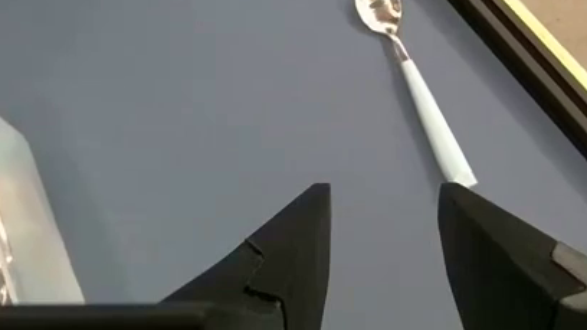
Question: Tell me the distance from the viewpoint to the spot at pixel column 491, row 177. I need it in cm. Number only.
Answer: 26.6

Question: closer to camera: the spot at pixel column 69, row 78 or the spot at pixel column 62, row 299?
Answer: spot at pixel column 62, row 299

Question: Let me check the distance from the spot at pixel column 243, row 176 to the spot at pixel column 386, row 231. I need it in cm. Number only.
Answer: 8.9

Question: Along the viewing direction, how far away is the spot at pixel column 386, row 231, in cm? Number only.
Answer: 26.5

